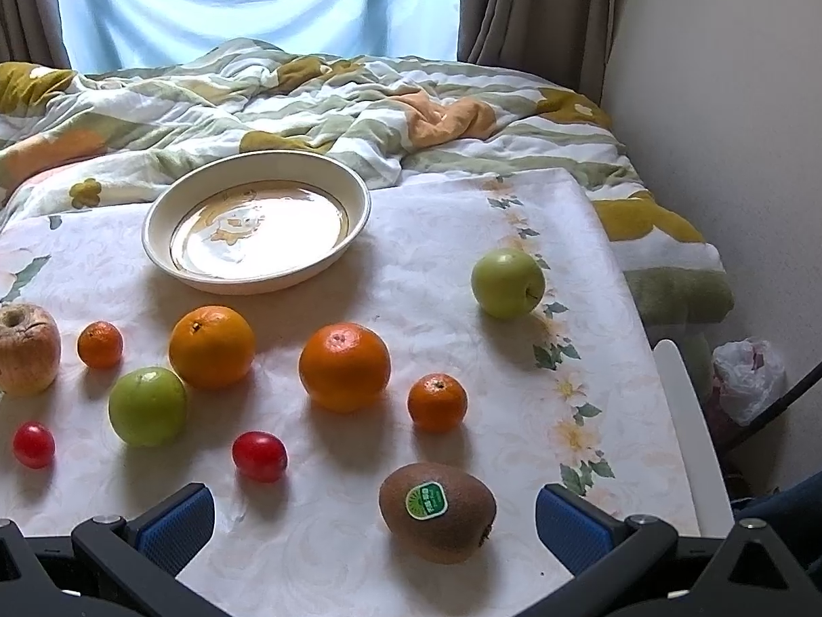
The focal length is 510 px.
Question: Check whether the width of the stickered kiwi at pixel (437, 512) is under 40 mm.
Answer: No.

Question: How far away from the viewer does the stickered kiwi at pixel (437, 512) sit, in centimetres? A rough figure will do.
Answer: 24 cm.

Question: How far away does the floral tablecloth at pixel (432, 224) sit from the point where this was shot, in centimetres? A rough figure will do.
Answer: 44 cm.

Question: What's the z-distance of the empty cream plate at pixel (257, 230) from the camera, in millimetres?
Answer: 429 mm.

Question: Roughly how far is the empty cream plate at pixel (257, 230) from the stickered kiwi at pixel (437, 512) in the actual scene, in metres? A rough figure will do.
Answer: 0.30 m.

